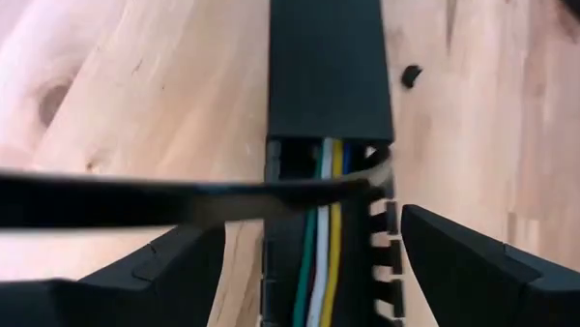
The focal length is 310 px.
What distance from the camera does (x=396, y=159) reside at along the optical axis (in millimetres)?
173

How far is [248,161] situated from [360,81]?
0.070 metres

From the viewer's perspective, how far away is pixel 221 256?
9.8cm

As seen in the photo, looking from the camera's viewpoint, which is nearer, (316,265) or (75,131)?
(316,265)

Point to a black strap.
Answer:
[170, 197]

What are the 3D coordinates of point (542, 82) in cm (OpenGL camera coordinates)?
(15.9, 5.1, -19.6)

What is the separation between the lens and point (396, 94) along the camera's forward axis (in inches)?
7.23

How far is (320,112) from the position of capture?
12.1 centimetres

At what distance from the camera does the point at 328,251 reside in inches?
5.46

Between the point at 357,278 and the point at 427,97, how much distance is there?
11.3 centimetres

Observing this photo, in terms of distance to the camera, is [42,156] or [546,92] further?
[546,92]

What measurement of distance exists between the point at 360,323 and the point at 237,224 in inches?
2.85

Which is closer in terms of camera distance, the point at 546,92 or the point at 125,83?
the point at 125,83

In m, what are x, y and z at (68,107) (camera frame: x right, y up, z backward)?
(-0.117, 0.029, -0.164)

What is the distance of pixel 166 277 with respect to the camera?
2.45 inches

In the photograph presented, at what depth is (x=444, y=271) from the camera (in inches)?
3.19

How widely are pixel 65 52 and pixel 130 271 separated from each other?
169 mm

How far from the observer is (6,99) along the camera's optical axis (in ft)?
0.533
